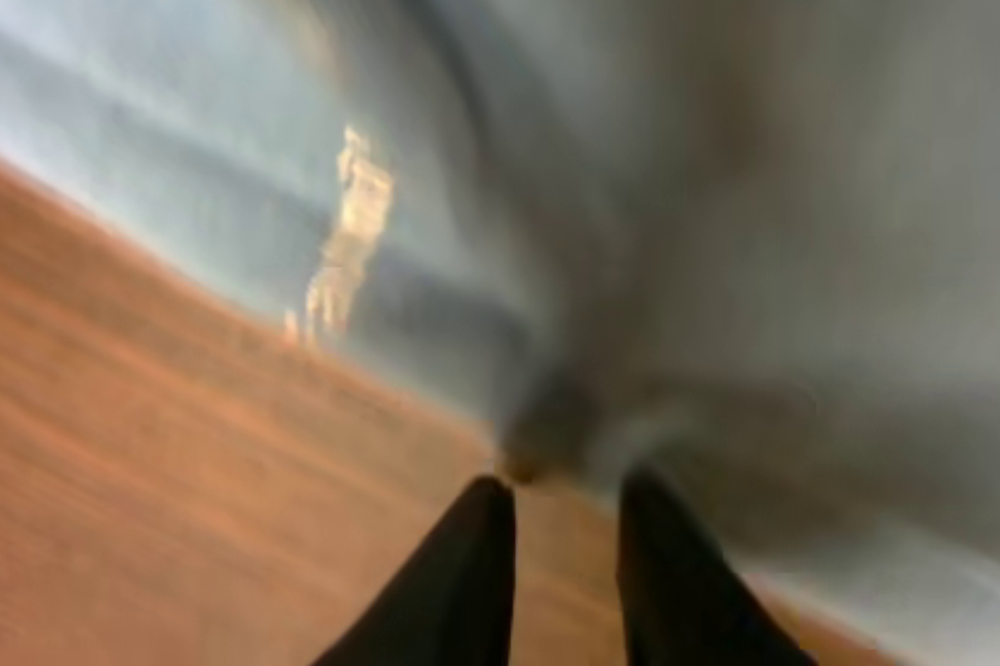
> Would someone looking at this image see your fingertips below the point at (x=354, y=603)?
No.
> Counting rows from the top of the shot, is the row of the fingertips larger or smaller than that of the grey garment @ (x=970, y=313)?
The row number is larger for the fingertips.
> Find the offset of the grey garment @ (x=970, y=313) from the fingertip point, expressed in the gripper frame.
The fingertips need to go 4 cm right, 3 cm up and 0 cm forward.
